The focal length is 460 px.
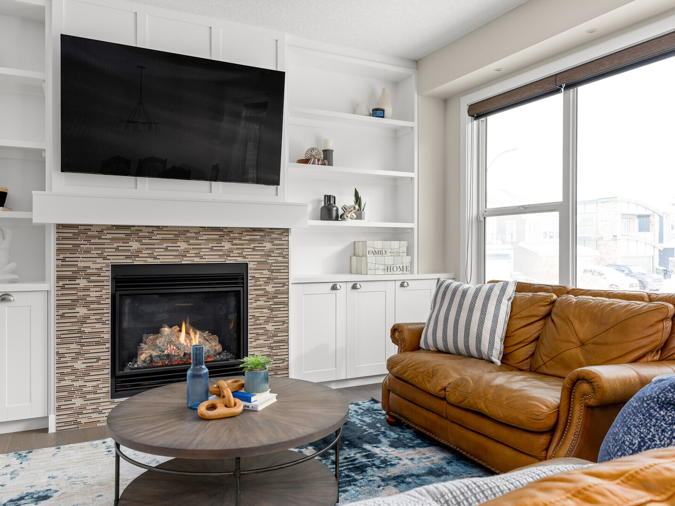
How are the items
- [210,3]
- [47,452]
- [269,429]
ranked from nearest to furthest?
[269,429] < [47,452] < [210,3]

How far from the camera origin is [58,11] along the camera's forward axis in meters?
2.88

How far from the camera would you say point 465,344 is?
2725 millimetres

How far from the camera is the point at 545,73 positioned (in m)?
3.36

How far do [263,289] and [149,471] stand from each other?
164cm

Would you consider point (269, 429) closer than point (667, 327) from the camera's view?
Yes

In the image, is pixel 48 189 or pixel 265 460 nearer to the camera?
pixel 265 460

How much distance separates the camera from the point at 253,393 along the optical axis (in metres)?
1.96

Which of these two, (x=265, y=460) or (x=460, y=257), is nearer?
(x=265, y=460)

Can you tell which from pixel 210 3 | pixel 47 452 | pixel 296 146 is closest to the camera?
pixel 47 452

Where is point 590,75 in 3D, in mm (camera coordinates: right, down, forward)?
(1654, -1159, 3031)

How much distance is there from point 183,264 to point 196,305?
32 centimetres

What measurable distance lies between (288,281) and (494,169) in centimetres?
199

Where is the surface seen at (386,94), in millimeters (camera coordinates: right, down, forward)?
(436, -1427, 4154)

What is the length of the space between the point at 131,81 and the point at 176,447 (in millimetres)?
2457

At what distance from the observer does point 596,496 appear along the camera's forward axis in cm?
44

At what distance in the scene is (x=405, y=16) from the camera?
338 cm

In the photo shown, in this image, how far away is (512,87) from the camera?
365 cm

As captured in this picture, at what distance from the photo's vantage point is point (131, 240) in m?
3.06

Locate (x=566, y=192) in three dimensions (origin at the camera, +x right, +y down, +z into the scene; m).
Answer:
(1.61, -0.42, 3.26)

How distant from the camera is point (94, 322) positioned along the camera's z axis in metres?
2.95

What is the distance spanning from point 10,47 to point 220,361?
2.56 m

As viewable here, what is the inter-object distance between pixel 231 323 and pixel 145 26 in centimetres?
215
